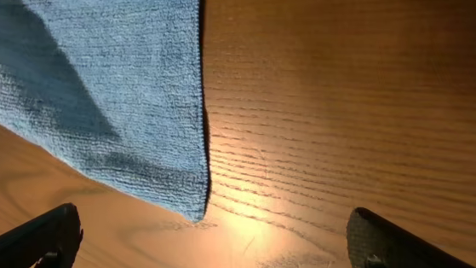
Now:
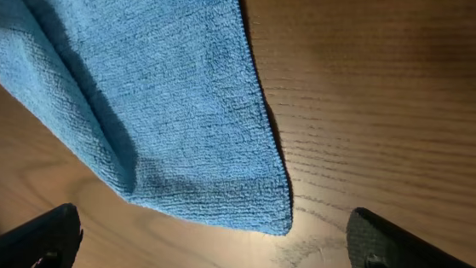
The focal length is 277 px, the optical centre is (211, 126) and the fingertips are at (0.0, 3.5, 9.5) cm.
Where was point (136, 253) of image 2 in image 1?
out of view
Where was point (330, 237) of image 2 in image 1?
[308, 254]
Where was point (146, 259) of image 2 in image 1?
out of view
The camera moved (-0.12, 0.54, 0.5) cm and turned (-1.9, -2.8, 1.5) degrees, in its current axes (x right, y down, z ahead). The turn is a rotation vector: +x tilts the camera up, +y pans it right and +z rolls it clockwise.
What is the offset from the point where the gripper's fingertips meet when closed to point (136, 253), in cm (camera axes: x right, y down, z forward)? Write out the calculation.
In image 1: out of view, so can't triangulate
Depth: about 27.8 cm
Right of the camera = (x - centre x) * depth / focal length = (136 - 211) * 27.8 / 277 = -7.5 cm
Down from the camera = (y - centre y) * depth / focal length = (253 - 126) * 27.8 / 277 = 12.7 cm
From the fingertips = (right, down, depth) - fingertips = (-7.5, 12.7, 27.8) - (0.0, 3.5, 9.5) = (-7.5, 9.2, 18.3) cm
Would the fingertips close on that exact spot? no
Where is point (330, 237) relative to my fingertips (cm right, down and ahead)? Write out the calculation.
In image 1: (308, 254)
Lens distortion: small
With the camera's turn undone = (308, 254) rotated by (1.9, 2.8, -1.5) degrees = (325, 243)
Disparity in y = 243 - 237 = 6 px, too small to triangulate
Depth: about 17.8 cm
Right of the camera = (x - centre x) * depth / focal length = (330 - 211) * 17.8 / 277 = 7.6 cm
Down from the camera = (y - centre y) * depth / focal length = (237 - 126) * 17.8 / 277 = 7.1 cm
From the fingertips = (right, down, depth) - fingertips = (7.6, 7.1, 17.8) - (0.0, 3.5, 9.5) = (7.6, 3.6, 8.3) cm
Would the fingertips close on that exact spot? no
